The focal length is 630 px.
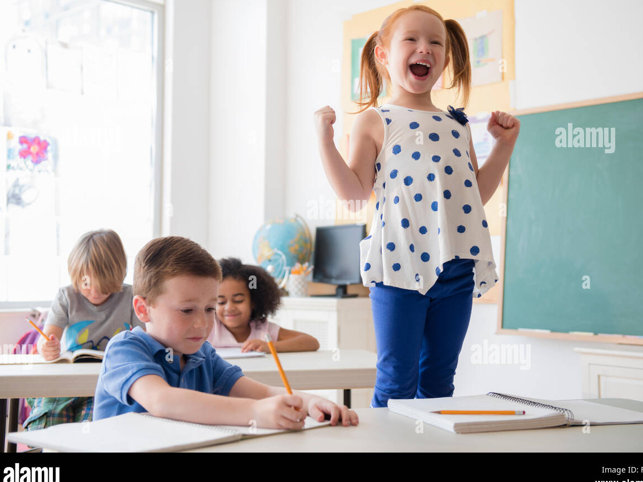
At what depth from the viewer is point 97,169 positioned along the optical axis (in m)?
4.35

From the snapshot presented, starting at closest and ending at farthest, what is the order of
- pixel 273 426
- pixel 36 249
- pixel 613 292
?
pixel 273 426 < pixel 613 292 < pixel 36 249

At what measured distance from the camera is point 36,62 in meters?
4.01

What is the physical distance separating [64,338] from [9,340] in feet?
5.26

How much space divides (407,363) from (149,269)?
54 centimetres

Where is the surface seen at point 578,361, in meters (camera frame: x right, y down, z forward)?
(1.21, 0.57, 2.95)

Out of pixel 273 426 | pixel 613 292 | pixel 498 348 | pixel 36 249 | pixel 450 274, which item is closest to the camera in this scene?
pixel 273 426

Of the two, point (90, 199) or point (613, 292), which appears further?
point (90, 199)

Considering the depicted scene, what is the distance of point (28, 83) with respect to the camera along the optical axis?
3.97m

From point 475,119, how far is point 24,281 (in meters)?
2.89

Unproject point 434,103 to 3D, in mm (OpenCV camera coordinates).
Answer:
(650, -791, 3591)

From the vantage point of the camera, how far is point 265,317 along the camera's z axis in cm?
263

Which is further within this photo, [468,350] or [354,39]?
[354,39]

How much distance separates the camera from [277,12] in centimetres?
451

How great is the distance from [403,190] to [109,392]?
28.5 inches

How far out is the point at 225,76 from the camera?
469cm

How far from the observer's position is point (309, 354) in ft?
7.24

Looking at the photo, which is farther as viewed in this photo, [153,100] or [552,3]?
[153,100]

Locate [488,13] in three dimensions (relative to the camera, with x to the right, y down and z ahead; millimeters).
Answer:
(904, -1229, 3374)

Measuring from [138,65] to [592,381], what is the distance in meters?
3.64

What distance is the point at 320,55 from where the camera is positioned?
4.35m

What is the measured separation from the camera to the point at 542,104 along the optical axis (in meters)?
3.17
